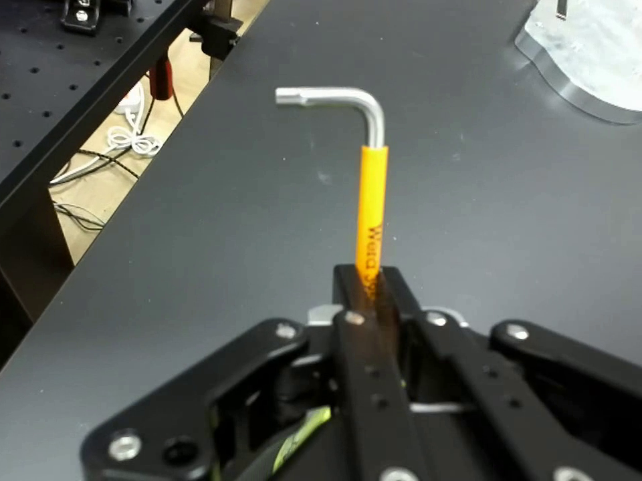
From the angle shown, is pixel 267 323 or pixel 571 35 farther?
pixel 571 35

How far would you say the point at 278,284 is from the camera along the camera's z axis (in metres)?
0.33

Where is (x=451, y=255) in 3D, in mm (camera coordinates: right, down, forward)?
(99, 12, 382)

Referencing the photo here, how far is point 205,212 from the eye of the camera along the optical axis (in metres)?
0.35

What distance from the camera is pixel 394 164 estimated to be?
0.42 metres

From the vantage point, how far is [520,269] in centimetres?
39.1

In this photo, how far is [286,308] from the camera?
0.32 metres

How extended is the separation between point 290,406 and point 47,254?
0.49 m

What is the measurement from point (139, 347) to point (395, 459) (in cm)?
24.5

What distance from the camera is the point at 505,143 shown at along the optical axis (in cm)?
46.7

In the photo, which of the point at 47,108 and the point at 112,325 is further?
the point at 47,108

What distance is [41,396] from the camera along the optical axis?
25.7cm

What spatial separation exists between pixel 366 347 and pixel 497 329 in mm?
38

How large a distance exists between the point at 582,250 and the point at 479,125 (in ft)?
0.47

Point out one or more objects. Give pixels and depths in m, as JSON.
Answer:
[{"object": "metal plate", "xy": [606, 63], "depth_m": 0.537}]

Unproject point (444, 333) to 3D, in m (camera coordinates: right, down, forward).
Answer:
(0.030, 0.023, 0.123)

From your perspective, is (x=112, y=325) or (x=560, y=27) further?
(x=560, y=27)

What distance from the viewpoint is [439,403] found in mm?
108
